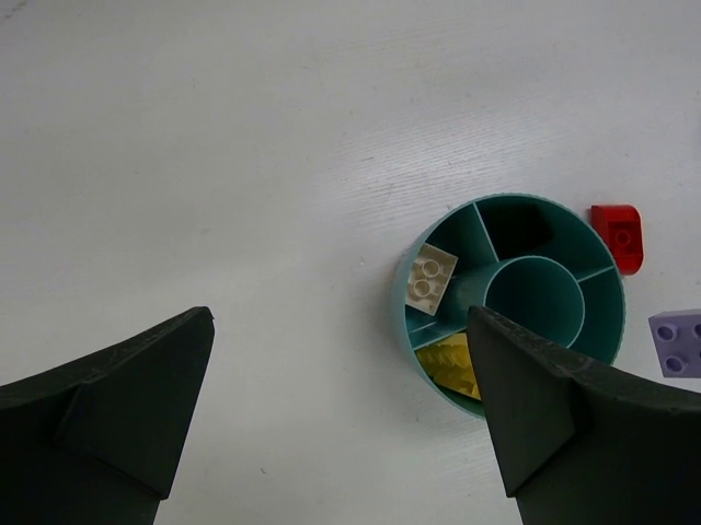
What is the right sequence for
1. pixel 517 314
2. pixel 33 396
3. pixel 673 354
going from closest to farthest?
1. pixel 33 396
2. pixel 673 354
3. pixel 517 314

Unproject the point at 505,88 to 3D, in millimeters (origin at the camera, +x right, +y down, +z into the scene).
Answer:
(136, -162, 382)

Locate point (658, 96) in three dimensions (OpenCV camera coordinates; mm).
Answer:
(282, -159, 392)

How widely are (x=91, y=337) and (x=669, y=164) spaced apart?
0.526 metres

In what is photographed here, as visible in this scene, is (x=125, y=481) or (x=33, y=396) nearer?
(x=33, y=396)

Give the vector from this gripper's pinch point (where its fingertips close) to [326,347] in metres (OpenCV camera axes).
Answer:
(-0.016, 0.049, 0.207)

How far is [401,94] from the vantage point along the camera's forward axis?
1.231 feet

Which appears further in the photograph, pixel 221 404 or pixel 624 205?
pixel 624 205

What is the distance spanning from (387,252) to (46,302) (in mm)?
281

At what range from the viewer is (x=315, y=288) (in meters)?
0.359

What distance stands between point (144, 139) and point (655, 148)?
453 mm

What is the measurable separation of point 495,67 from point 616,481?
39.2 centimetres

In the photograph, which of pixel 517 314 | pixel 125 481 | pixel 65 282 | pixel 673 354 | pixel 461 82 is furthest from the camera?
pixel 461 82

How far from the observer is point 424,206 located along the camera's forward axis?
1.213ft

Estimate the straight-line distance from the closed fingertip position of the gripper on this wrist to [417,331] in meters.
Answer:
0.184

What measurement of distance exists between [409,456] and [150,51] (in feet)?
1.334

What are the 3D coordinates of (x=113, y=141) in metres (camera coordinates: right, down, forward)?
(-0.201, -0.106, 0.356)

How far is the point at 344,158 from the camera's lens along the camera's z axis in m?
0.368

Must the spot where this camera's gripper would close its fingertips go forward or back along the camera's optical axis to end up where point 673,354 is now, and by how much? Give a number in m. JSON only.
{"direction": "forward", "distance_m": 0.054}

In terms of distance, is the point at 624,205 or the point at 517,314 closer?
the point at 517,314

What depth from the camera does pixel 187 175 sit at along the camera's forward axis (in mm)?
358

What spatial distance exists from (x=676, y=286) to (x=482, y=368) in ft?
1.151

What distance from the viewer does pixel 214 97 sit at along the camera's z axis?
364 mm

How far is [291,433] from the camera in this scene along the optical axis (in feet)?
1.148

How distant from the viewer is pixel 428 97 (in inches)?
14.83

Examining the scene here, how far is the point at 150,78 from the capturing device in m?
0.361

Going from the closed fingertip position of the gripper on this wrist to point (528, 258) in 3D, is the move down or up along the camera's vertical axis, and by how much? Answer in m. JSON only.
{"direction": "up", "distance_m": 0.022}
